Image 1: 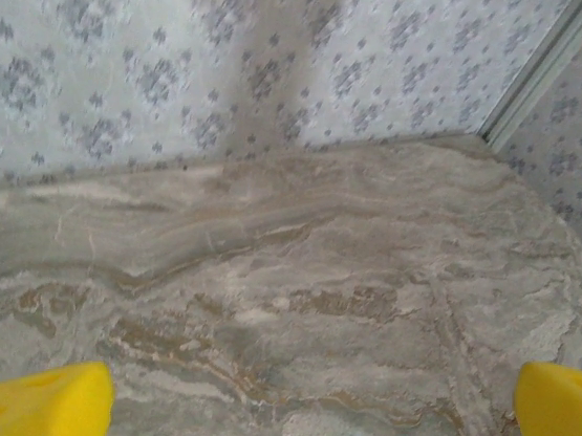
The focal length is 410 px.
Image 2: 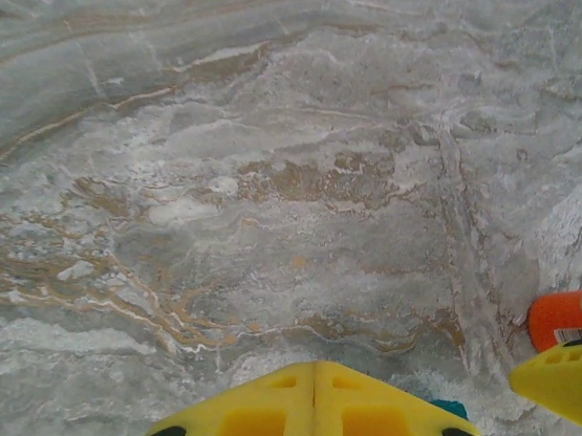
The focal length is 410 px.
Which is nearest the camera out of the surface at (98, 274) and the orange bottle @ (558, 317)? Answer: the surface at (98, 274)
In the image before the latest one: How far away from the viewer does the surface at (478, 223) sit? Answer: 55.6 cm
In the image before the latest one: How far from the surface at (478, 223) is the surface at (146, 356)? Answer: 44.9 cm
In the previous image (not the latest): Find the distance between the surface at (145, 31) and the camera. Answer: 37.2 cm
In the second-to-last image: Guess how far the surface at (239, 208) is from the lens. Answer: 46.3 cm
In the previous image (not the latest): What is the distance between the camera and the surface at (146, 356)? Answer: 33.0 cm
